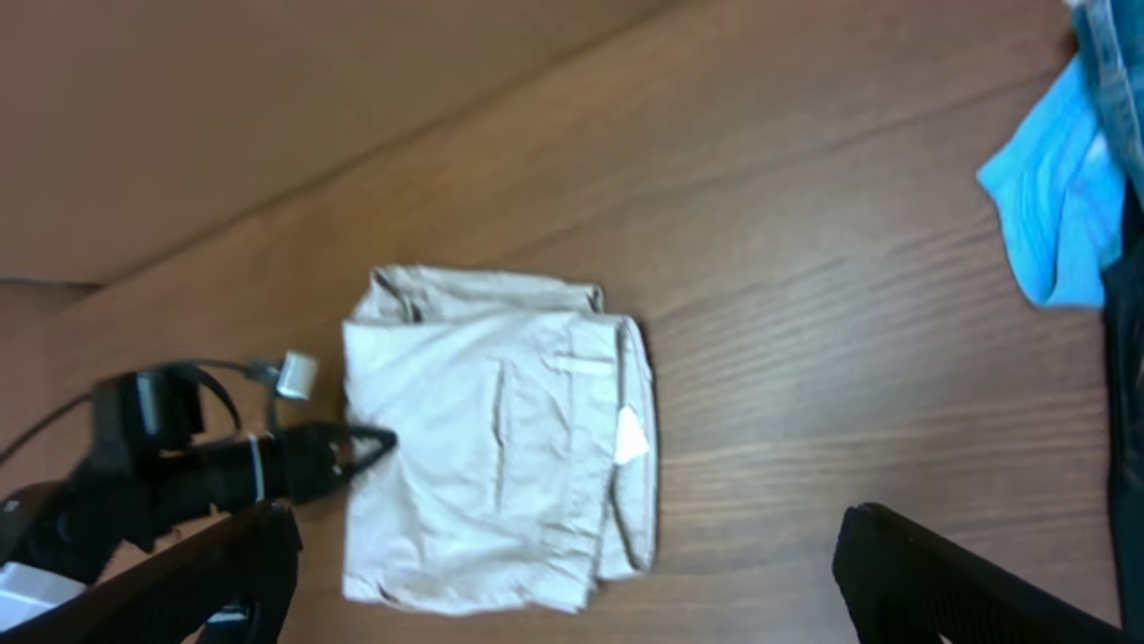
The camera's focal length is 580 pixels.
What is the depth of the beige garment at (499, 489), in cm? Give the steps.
Physical size ≈ 30.0 cm
Opposite edges: (499, 272), (499, 609)
Size in the image = 609 - 272 = 337 px
Depth = focal length × physical size / size in the image = 580 × 30.0 / 337 = 51.6 cm
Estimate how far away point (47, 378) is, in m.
0.901
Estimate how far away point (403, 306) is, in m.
0.569
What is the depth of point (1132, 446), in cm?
33.5
